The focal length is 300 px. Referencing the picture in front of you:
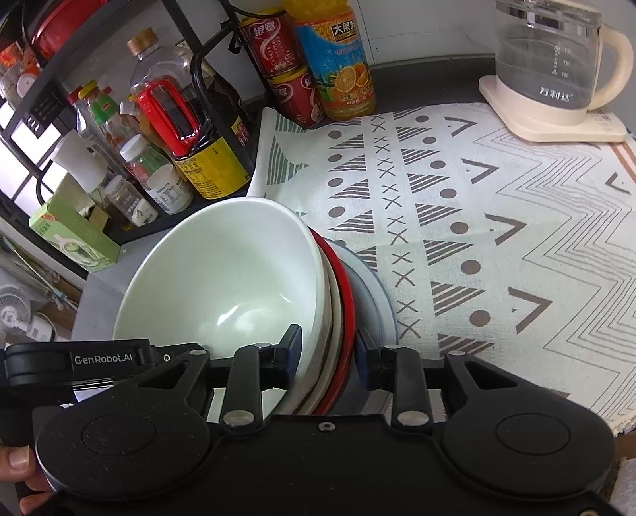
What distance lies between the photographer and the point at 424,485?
3.8cm

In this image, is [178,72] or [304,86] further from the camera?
[304,86]

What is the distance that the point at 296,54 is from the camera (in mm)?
330

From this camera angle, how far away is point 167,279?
17.1cm

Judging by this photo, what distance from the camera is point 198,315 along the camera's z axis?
183 millimetres

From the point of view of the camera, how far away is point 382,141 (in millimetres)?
350

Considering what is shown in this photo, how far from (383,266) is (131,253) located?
39.6 centimetres

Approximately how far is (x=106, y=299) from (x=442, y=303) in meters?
0.472

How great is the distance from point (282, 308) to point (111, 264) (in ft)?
1.361

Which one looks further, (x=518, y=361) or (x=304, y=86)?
(x=304, y=86)

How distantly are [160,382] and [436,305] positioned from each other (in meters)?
0.211

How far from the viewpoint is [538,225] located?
0.764ft

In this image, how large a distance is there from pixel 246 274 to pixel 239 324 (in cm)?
3.3

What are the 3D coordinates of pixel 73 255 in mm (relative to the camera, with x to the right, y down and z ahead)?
(-437, -11, 371)

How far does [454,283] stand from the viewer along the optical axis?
0.234 meters

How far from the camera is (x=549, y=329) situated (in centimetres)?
18.9

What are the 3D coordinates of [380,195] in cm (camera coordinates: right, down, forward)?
(5.6, -7.1, 30.4)

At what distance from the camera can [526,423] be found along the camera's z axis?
0.153ft

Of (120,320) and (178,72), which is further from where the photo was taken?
(178,72)

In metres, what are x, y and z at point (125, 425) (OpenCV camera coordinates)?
(-0.043, 0.035, 0.045)

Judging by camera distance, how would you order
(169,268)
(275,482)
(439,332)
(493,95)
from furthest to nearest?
1. (493,95)
2. (439,332)
3. (169,268)
4. (275,482)

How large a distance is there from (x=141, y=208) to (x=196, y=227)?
0.983 ft

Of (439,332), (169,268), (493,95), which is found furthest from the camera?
(493,95)
